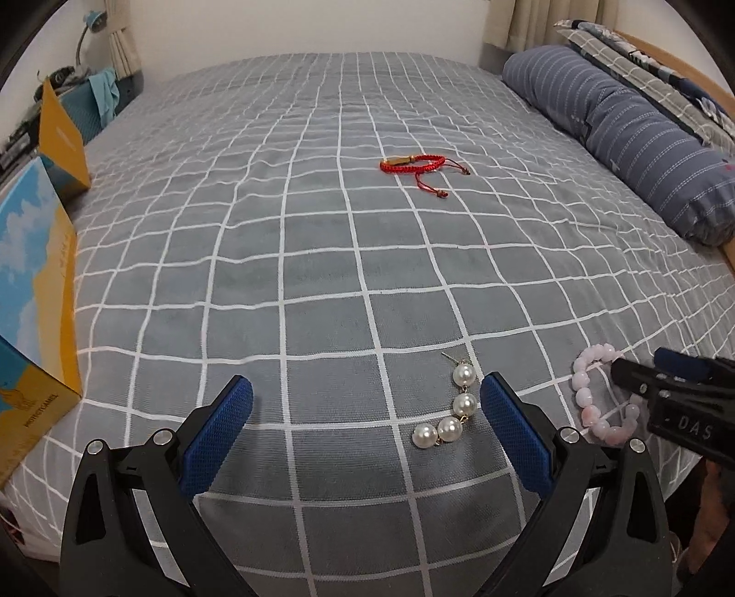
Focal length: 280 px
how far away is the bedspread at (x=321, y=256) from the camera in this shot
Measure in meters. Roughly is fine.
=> About 0.18 m.
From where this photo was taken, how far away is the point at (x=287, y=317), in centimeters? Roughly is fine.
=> About 15 cm.
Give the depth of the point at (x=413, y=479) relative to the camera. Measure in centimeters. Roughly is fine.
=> About 10 cm.
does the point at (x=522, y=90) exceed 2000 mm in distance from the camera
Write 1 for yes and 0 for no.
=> 0
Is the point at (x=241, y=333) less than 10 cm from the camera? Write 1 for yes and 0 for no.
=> 0
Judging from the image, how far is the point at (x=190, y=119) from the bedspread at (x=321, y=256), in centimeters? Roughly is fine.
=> About 57 cm.
